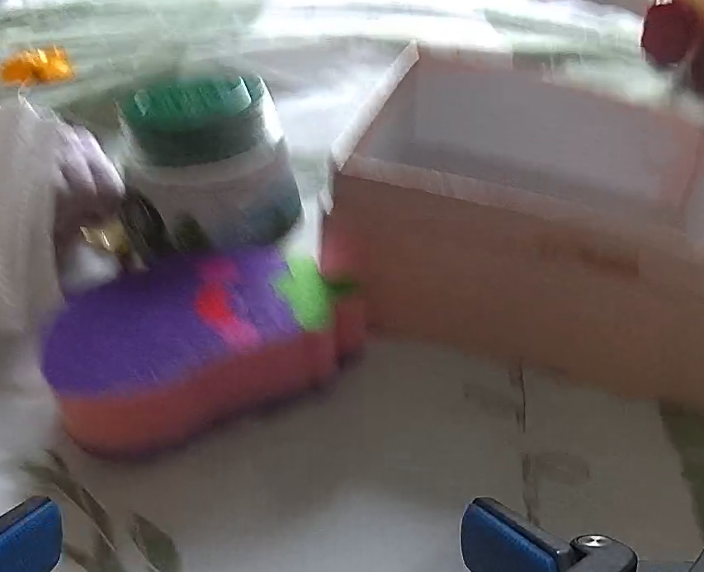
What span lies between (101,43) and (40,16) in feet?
0.96

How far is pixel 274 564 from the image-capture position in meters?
0.16

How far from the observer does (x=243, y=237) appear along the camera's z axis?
0.851ft

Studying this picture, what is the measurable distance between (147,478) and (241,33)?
59.7 cm

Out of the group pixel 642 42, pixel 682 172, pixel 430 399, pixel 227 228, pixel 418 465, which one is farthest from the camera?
pixel 642 42

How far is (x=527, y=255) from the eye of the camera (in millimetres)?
214

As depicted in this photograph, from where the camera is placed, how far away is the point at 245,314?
0.20 metres

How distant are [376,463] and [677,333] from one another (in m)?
0.12

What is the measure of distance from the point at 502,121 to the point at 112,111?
0.27 meters

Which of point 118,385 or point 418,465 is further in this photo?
point 418,465

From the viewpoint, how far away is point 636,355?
0.22m

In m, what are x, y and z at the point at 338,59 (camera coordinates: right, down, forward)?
(-0.007, -0.211, 0.547)

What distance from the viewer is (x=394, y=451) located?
20.3cm

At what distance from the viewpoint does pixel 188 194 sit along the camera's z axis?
9.66 inches

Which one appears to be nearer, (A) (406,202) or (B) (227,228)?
(A) (406,202)

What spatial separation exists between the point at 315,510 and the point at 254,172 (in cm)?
14.2

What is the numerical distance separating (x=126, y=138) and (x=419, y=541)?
0.20 meters

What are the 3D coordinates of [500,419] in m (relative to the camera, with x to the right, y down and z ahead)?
(0.055, 0.048, 0.219)

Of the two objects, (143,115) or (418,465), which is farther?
(143,115)

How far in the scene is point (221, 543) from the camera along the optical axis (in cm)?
16.6

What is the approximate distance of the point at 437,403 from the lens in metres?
0.22

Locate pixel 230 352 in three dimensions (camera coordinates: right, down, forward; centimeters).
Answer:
(-3.7, 2.1, 18.7)

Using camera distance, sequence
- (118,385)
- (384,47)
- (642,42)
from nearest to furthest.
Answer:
(118,385)
(384,47)
(642,42)
